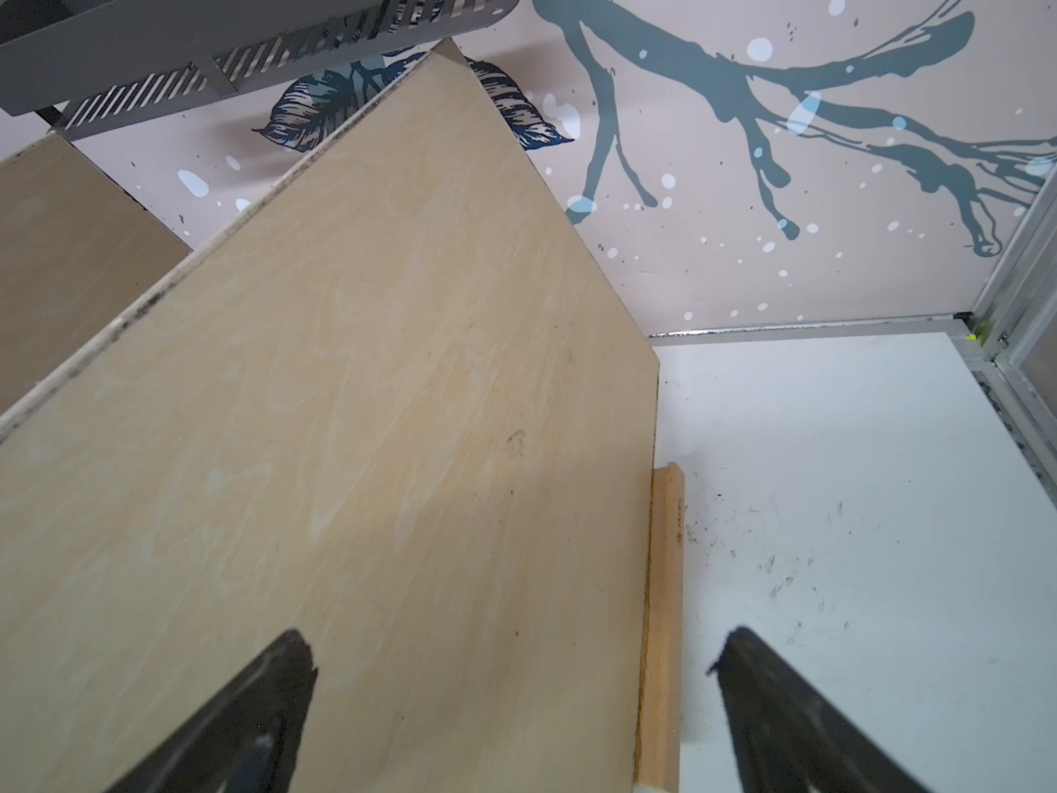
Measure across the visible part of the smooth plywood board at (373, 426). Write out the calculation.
Actual span ~ 35.4 cm
Endpoints: (20, 426), (653, 426)
Apparent span = 653 - 20 = 633 px
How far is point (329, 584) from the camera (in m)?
0.144
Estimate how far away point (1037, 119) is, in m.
0.352
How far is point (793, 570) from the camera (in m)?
0.337
